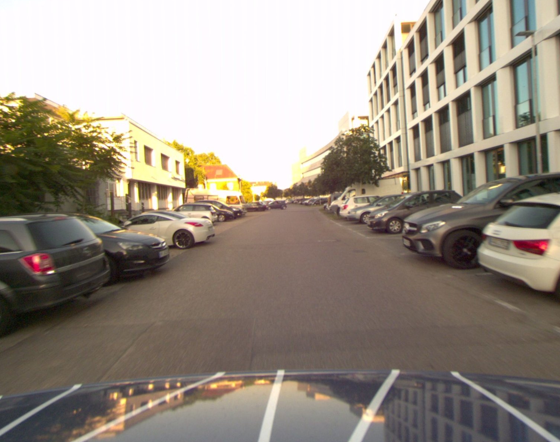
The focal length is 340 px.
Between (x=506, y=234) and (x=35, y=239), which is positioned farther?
(x=506, y=234)

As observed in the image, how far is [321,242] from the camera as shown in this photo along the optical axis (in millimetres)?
12449

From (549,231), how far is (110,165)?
44.3 feet

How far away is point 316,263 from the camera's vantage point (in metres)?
8.80

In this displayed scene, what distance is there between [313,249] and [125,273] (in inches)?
241

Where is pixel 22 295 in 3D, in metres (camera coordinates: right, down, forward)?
(-3.07, 0.88, 4.12)

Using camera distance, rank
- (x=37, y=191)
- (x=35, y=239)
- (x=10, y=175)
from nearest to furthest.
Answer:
(x=35, y=239)
(x=10, y=175)
(x=37, y=191)

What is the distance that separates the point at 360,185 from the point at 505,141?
1065 centimetres

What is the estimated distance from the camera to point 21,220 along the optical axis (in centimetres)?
833

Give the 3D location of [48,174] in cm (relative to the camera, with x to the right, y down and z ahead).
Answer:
(-577, -117, 844)

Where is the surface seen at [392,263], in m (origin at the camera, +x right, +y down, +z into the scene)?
(2.74, 1.03, 8.33)

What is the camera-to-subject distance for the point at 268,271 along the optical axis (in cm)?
803

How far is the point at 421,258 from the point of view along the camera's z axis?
22.7 ft

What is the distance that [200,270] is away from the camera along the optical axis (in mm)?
8419

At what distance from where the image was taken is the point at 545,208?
4.86 meters

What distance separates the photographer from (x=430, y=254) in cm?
676

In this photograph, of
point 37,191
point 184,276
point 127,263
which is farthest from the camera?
point 37,191

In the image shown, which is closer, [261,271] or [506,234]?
[506,234]

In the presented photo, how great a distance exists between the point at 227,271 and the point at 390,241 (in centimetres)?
620

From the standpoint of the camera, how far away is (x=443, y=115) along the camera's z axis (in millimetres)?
22392

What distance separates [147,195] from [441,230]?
32155 mm

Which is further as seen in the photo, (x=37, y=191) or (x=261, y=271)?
(x=37, y=191)

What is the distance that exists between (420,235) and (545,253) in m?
2.78
